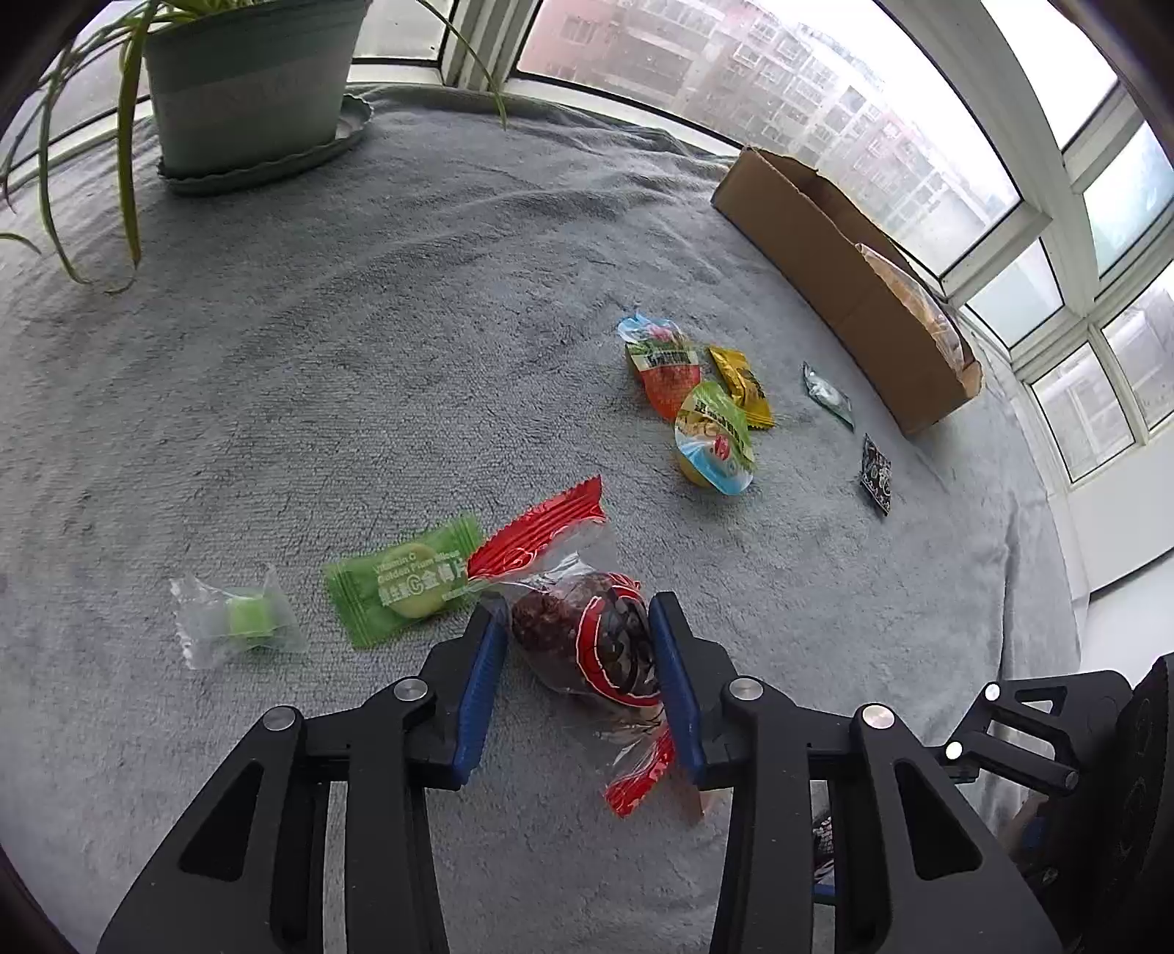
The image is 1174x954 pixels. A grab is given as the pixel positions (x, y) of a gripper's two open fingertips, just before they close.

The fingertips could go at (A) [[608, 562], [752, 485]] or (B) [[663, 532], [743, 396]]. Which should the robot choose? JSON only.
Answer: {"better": "B", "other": "slips"}

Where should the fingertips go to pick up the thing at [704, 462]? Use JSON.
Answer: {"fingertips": [[641, 514], [744, 397]]}

